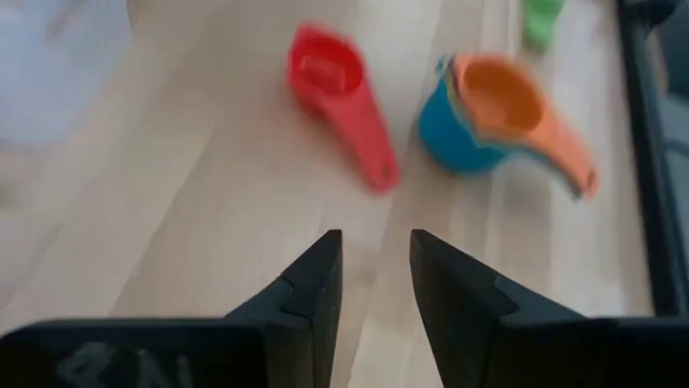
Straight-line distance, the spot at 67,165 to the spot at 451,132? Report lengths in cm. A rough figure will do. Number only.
25

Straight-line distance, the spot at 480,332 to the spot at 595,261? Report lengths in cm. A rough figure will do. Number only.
30

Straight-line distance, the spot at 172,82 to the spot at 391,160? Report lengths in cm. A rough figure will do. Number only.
17

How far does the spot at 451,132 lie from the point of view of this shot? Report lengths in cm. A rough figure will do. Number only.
25

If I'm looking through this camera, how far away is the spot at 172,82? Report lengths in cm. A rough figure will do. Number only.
25

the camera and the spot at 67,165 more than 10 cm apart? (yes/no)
Yes.

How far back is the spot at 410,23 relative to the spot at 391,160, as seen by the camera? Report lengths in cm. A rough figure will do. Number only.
9

